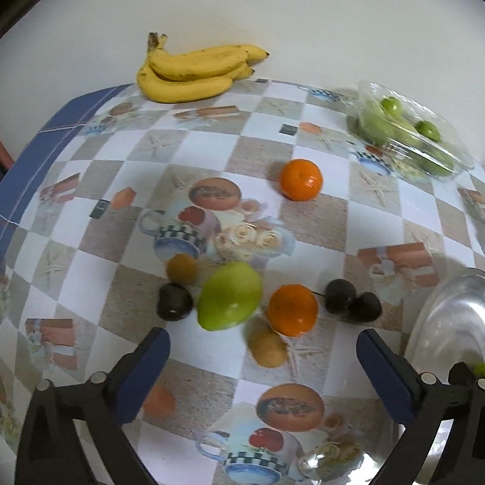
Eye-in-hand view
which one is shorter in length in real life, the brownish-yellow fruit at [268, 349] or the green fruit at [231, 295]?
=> the brownish-yellow fruit
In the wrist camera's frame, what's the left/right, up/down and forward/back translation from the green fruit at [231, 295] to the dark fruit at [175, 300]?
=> left: 4.3 centimetres, down: 0.6 centimetres, forward: 0.9 centimetres
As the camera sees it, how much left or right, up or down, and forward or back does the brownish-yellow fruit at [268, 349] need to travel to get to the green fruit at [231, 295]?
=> left: 2.4 centimetres, up: 3.8 centimetres, back: 0.2 centimetres
